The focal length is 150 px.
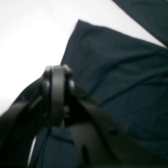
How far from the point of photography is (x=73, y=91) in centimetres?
9.5

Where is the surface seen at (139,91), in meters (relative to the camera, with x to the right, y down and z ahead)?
(0.095, 0.014, 0.280)

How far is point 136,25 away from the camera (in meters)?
0.326

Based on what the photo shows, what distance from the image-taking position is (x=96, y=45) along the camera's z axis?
0.264 m

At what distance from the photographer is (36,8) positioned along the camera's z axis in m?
0.239

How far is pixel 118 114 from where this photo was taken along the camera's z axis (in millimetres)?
251

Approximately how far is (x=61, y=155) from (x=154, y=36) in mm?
300

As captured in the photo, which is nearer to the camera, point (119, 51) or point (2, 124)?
point (2, 124)

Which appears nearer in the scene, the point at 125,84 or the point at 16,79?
the point at 16,79

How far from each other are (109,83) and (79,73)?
0.180ft

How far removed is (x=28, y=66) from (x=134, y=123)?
194 millimetres

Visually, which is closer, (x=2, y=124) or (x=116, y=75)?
(x=2, y=124)

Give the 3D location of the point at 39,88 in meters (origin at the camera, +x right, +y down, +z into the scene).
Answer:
(-0.029, 0.003, 0.092)

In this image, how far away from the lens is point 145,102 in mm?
281

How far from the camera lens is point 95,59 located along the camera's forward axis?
0.840ft

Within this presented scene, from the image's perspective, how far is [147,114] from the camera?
27.5 centimetres

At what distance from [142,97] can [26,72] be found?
203 mm
